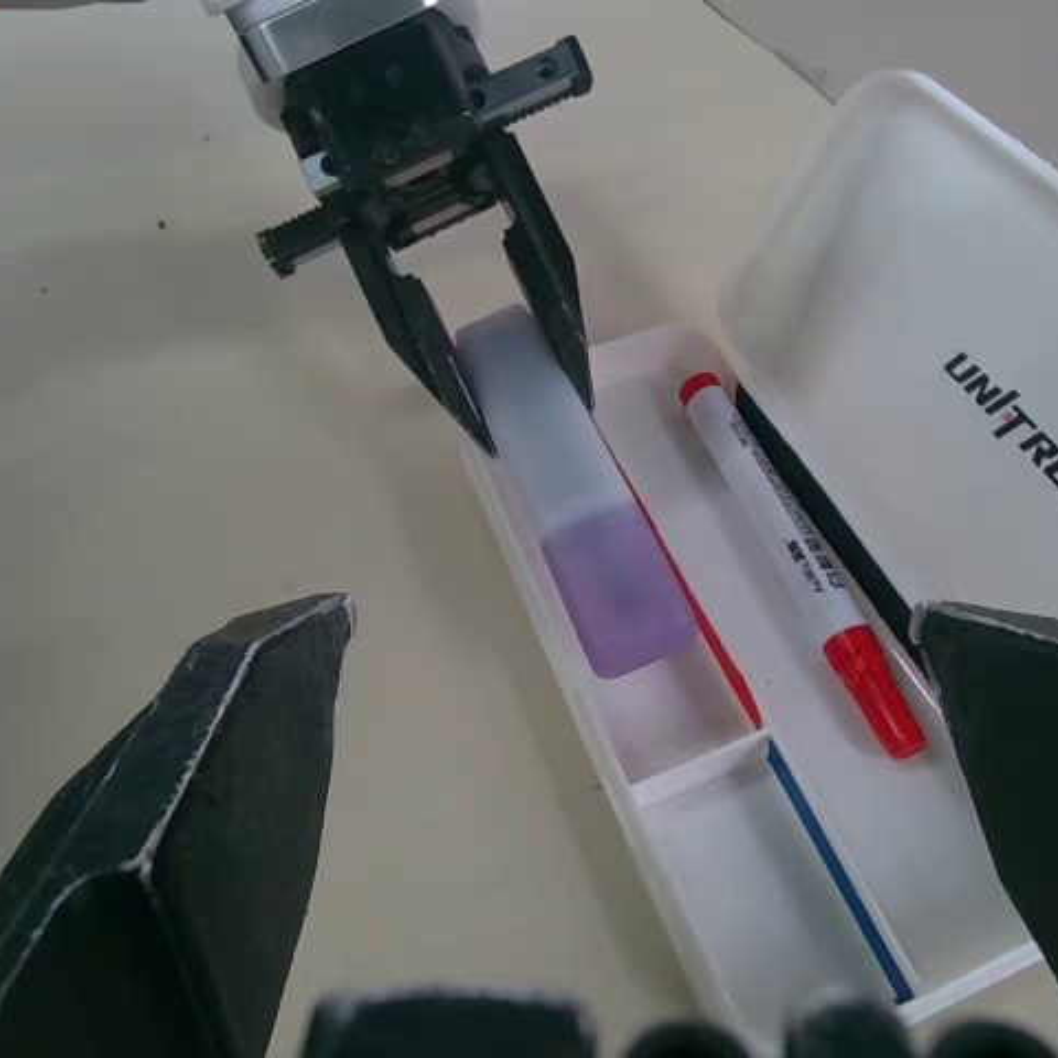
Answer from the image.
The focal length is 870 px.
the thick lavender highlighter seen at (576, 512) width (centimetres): 2.6
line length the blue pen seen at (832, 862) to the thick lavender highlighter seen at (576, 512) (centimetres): 9.7
